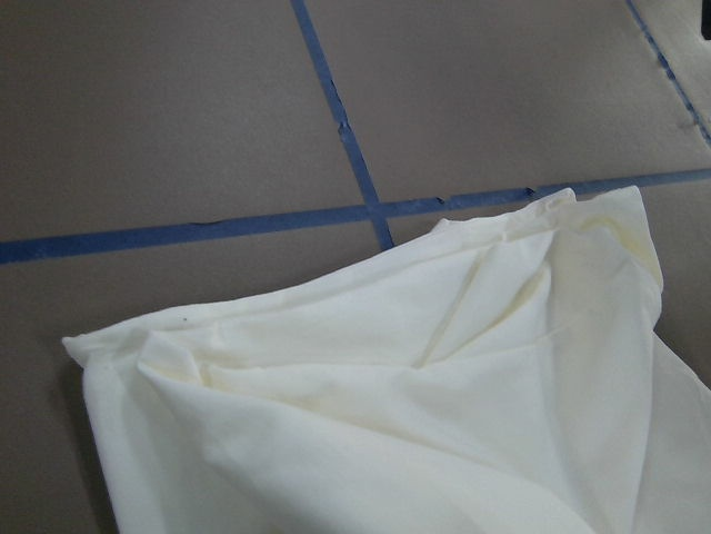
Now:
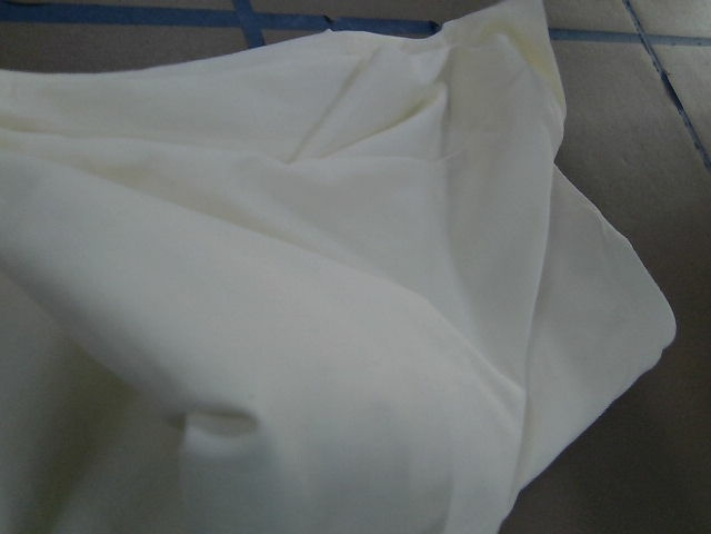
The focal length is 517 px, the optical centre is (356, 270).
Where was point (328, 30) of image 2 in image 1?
[445, 220]
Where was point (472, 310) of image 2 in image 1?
[580, 484]
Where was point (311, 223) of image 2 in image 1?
[437, 410]
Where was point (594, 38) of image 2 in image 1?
[678, 180]
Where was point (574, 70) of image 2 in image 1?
[661, 216]
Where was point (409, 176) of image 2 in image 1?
[518, 352]
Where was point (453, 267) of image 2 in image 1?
[561, 440]
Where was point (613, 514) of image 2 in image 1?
out of view
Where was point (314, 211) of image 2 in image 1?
[440, 398]
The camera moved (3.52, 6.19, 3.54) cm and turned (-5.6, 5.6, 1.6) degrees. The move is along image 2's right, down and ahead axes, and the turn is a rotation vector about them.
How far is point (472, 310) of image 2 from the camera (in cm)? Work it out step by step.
In image 1: (580, 484)
Lens distortion: small
With the camera's turn undone = (580, 484) rotated by (5.6, -5.6, -1.6) degrees = (521, 415)
Disparity in y = 415 - 310 = 105 px
Pixels from centre = 415 - 270 = 145 px
Depth = (focal length * move down - pixels from centre * move ahead) / disparity = (517 * 6.19 - 145 * 3.54) / 105 = (3200.23 - 513.3) / 105 = 2686.93 / 105 = 25.6 cm
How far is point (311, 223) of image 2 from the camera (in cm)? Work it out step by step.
In image 1: (437, 410)
Lens distortion: small
With the camera's turn undone = (437, 410) rotated by (5.6, -5.6, -1.6) degrees = (388, 354)
Disparity in y = 354 - 223 = 131 px
Pixels from centre = 354 - 270 = 84 px
Depth = (focal length * move down - pixels from centre * move ahead) / disparity = (517 * 6.19 - 84 * 3.54) / 131 = (3200.23 - 297.36) / 131 = 2902.87 / 131 = 22.2 cm
